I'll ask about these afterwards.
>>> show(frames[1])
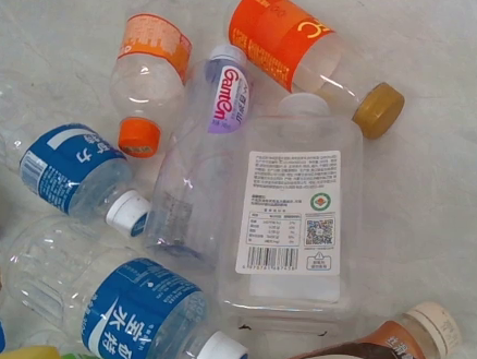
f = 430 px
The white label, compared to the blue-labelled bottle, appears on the right side in the image.
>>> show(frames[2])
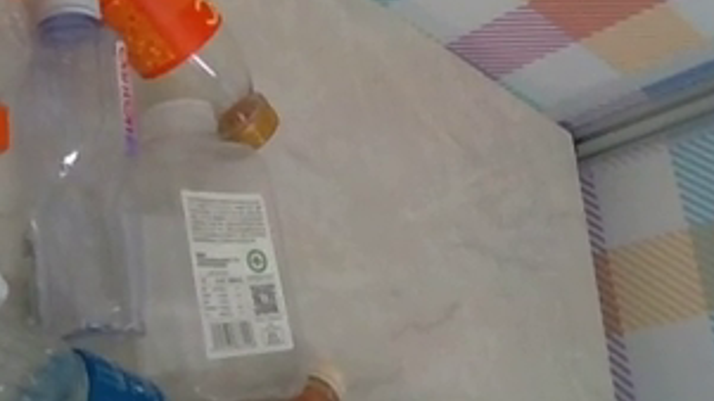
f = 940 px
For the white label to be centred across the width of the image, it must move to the right.
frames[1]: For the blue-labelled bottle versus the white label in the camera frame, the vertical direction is up.
